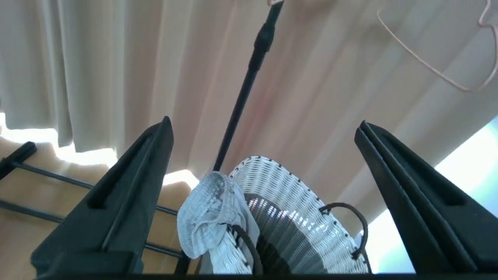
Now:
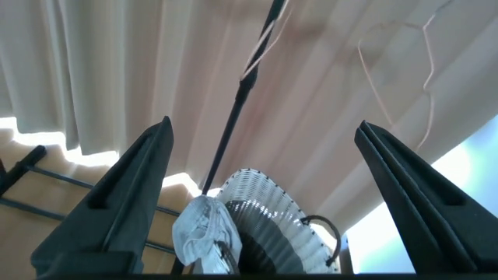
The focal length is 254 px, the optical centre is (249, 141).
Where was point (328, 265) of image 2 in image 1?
[355, 258]
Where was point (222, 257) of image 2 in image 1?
[236, 246]
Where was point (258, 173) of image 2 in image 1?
[269, 160]
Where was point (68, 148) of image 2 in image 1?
[61, 144]
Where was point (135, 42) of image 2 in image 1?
[134, 20]
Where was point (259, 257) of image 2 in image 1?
[271, 258]
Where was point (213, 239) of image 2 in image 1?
[227, 224]
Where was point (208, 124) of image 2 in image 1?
[212, 113]
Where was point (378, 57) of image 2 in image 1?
[396, 30]
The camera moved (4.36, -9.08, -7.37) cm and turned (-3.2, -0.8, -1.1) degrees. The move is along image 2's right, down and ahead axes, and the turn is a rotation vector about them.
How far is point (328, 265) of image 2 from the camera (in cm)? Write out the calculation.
In image 1: (355, 258)
Lens distortion: small
Corrected for the turn = (355, 258) rotated by (3.2, 0.8, 1.1) degrees = (354, 244)
Parallax in x = 354 - 328 = 26 px
Pixels from centre = 354 - 249 = 105 px
Depth = (focal length * move right - pixels from centre * move ahead) / parallax = (254 * 4.36 - 105 * (-7.37)) / 26 = (1107.44 - (-773.85)) / 26 = 1881.29 / 26 = 72.4 cm
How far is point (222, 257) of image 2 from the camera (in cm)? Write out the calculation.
In image 1: (236, 246)
Lens distortion: small
Corrected for the turn = (236, 246) rotated by (3.2, 0.8, 1.1) degrees = (238, 229)
Parallax in y = 229 - 257 = -28 px
Pixels from centre = 229 - 141 = 88 px
Depth = (focal length * move down - pixels from centre * move ahead) / parallax = (254 * (-9.08) - 88 * (-7.37)) / (-28) = (-2306.32 - (-648.56)) / (-28) = -1657.76 / (-28) = 59.2 cm
